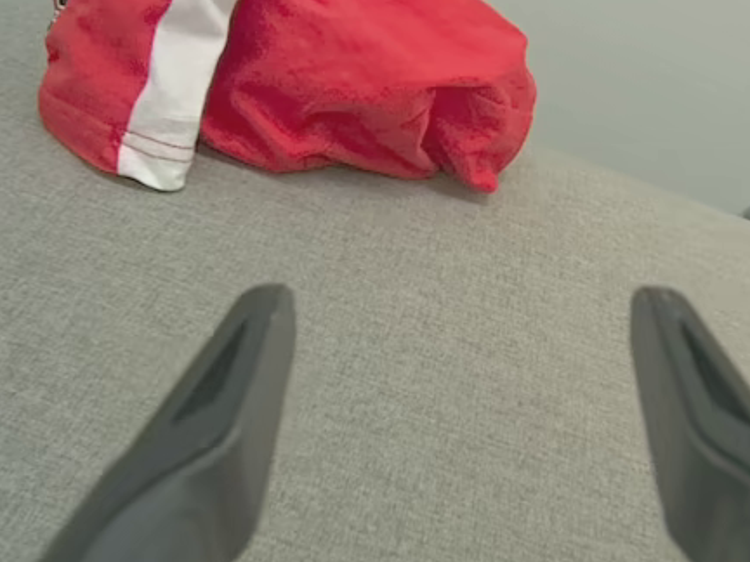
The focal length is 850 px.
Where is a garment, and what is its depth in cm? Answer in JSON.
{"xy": [276, 37], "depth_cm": 32.4}
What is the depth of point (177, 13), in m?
0.305
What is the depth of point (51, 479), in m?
0.212
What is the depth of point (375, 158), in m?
0.350
